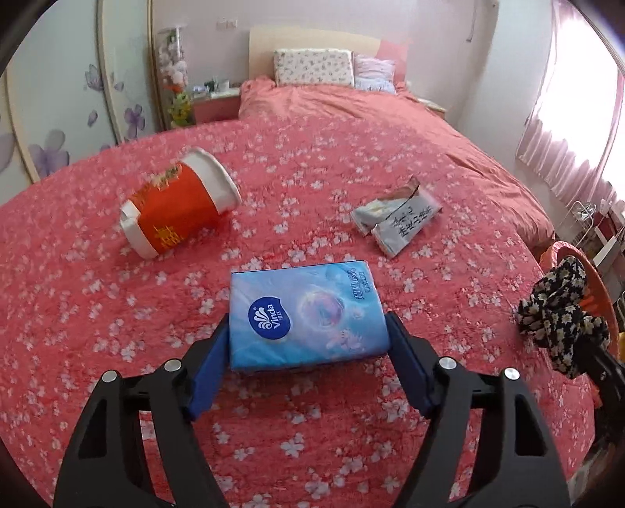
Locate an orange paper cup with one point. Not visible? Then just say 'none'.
[176, 205]
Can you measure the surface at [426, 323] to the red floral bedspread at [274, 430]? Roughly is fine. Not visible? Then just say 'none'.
11 centimeters.
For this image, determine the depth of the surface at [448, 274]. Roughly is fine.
17 centimeters.
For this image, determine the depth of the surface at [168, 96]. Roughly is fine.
151 centimeters.
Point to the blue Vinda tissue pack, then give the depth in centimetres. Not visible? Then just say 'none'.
[307, 315], 11 centimeters
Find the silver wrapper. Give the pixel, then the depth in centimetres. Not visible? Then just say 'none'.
[399, 221], 18 centimeters
